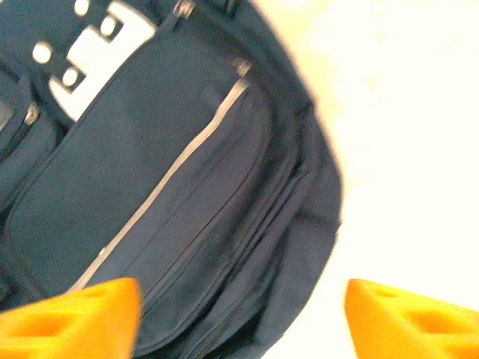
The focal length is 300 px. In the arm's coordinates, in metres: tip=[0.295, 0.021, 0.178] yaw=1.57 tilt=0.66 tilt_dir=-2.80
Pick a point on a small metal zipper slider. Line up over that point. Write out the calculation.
Small metal zipper slider: at (32, 112)
Where the gripper would land: (282, 261)
Gap right in the image ≈ -0.224 m
Gap up in the image ≈ 0.129 m
Image right, in the arm's axes = (cos(yaw), sin(yaw)) = (cos(1.57), sin(1.57)) = (0.001, 1.000)
Image up, in the arm's axes = (-sin(yaw), cos(yaw)) = (-1.000, 0.001)
Move = gap right × image right + gap up × image up = -0.224 × (0.001, 1.000) + 0.129 × (-1.000, 0.001) = (-0.129, -0.224) m
New position = tip + move = (0.295, 0.021) + (-0.129, -0.224) = (0.166, -0.203) m
Length of the move = √((-0.129)² + (-0.224)²) = 0.258 m
Lined up before moving (within 0.02 m)? 0.258 ≥ 0.02, so no
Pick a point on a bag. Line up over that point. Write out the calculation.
Bag: at (188, 182)
Where the gripper would land: (282, 261)
Gap right in the image ≈ -0.066 m
Gap up in the image ≈ 0.055 m
Image right, in the arm's axes = (cos(yaw), sin(yaw)) = (cos(1.57), sin(1.57)) = (0.001, 1.000)
Image up, in the arm's axes = (-sin(yaw), cos(yaw)) = (-1.000, 0.001)
Move = gap right × image right + gap up × image up = -0.066 × (0.001, 1.000) + 0.055 × (-1.000, 0.001) = (-0.055, -0.066) m
New position = tip + move = (0.295, 0.021) + (-0.055, -0.066) = (0.240, -0.045) m
Length of the move = √((-0.055)² + (-0.066)²) = 0.086 m
Lined up before moving (within 0.02 m)? 0.086 ≥ 0.02, so no
